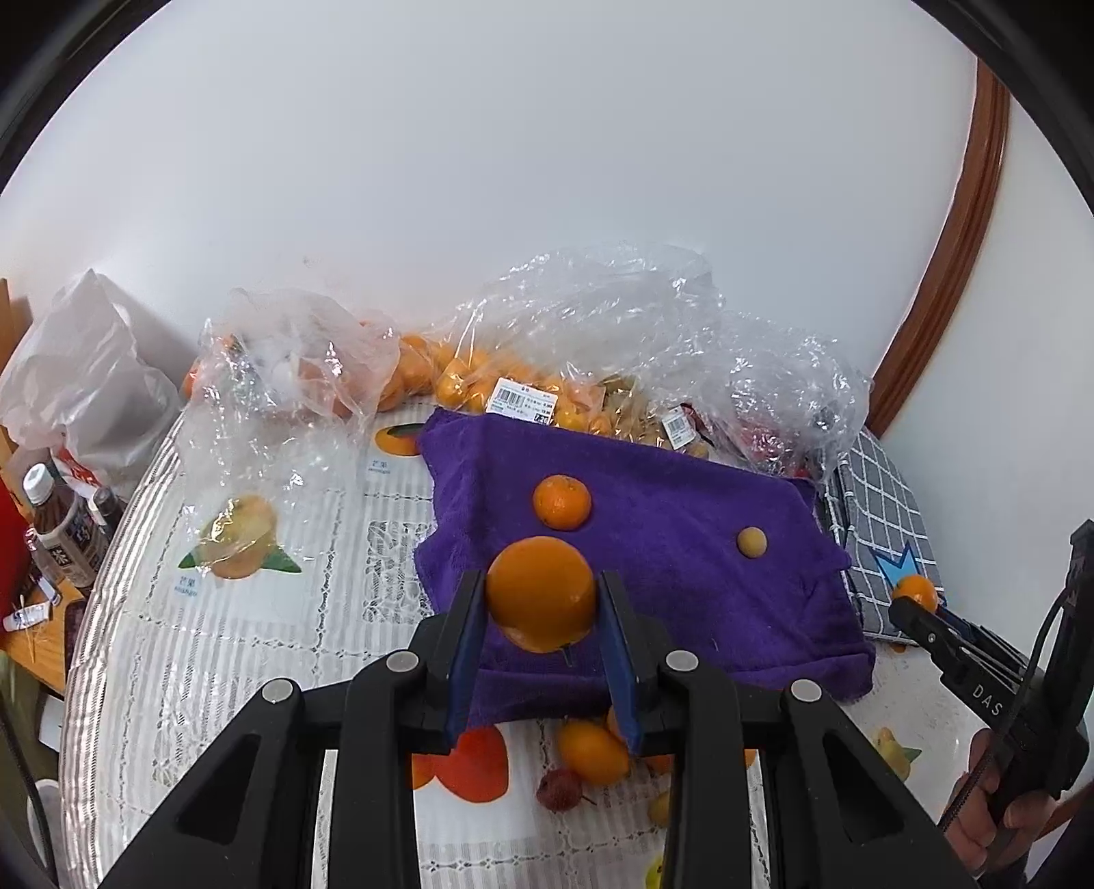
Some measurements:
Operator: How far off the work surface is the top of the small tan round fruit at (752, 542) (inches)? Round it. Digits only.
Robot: 1
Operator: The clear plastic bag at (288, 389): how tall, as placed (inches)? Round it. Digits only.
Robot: 4
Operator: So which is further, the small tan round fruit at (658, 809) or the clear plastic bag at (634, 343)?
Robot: clear plastic bag
